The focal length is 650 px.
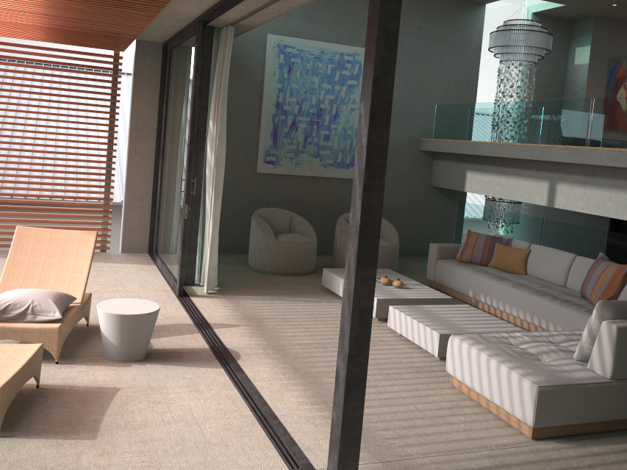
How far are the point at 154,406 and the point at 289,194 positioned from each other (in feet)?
19.4

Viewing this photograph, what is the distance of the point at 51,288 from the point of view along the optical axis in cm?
546

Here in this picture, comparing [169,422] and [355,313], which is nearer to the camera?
[355,313]

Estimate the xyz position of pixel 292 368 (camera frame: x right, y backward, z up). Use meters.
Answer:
(-0.16, -5.14, -1.03)

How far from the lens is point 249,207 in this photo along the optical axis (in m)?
9.70

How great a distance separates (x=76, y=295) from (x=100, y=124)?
4019 millimetres

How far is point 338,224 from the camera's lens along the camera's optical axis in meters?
9.14

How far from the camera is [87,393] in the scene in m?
4.39

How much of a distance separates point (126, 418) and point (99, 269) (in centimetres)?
427

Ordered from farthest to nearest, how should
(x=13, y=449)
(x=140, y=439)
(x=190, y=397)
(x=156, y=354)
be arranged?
(x=156, y=354) → (x=190, y=397) → (x=140, y=439) → (x=13, y=449)

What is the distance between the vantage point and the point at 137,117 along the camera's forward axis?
350 inches

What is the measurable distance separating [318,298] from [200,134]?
2282 mm

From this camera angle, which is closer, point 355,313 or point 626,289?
point 355,313

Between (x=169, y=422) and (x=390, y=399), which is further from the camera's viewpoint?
(x=390, y=399)

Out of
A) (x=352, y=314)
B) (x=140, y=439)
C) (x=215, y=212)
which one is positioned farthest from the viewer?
(x=215, y=212)

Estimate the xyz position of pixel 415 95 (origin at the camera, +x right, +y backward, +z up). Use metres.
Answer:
(1.66, -10.40, 2.26)

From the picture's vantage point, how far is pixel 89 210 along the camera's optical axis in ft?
29.3

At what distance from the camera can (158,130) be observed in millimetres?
9023

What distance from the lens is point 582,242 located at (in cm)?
837

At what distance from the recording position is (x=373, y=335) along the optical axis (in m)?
6.21

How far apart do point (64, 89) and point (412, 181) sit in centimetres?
549

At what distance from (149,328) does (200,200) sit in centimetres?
258

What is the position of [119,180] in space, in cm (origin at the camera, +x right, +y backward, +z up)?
(-371, -1236, 105)
